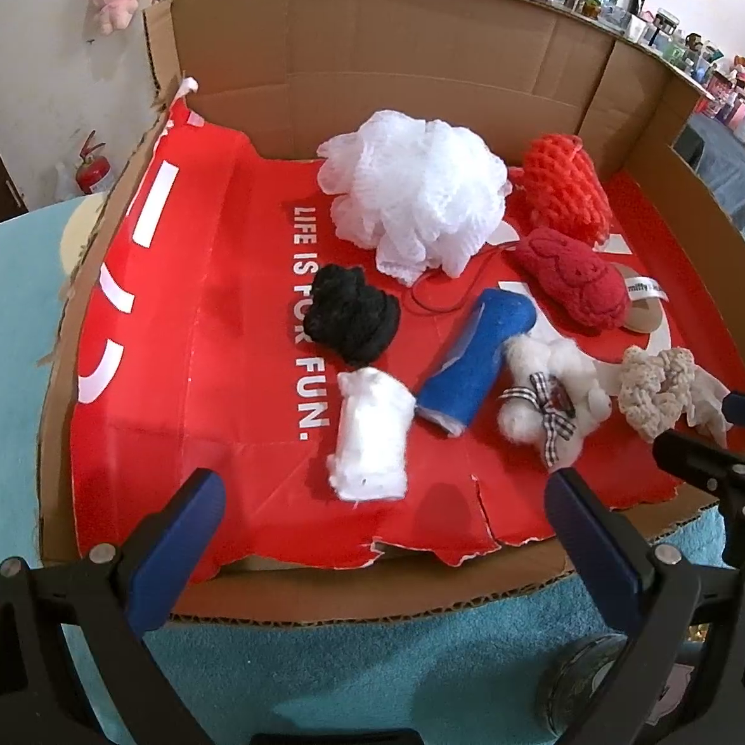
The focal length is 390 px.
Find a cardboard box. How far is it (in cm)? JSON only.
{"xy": [296, 56], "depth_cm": 17.4}
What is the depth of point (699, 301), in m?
0.211
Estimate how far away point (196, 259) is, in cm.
16.6
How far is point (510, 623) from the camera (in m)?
0.131
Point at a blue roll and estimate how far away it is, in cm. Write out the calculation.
Pixel: (454, 391)
Edge pixels: (454, 344), (499, 373)
Apparent size = √((499 - 454)² + (373 - 344)²) = 54 px
Actual size ≈ 2.3 cm
Depth = focal length · actual size / apparent size = 390 · 2.3 / 54 = 16.6 cm
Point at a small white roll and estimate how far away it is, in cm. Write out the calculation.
Pixel: (377, 411)
Edge pixels: (364, 500), (377, 369)
Apparent size = √((377 - 364)² + (500 - 369)²) = 132 px
Actual size ≈ 4.8 cm
Depth = focal length · actual size / apparent size = 390 · 4.8 / 132 = 14.2 cm
